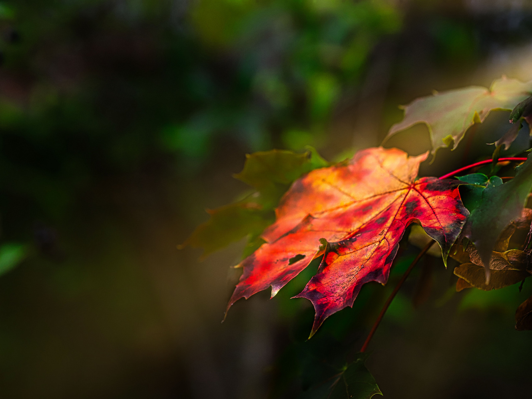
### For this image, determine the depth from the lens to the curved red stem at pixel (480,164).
0.223 m

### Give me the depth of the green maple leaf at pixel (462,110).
0.254 m

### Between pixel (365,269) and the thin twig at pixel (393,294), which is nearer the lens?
pixel (365,269)

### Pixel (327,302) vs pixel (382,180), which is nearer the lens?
pixel (327,302)

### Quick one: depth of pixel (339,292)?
0.177 m

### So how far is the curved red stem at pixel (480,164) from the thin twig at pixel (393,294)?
0.080 m

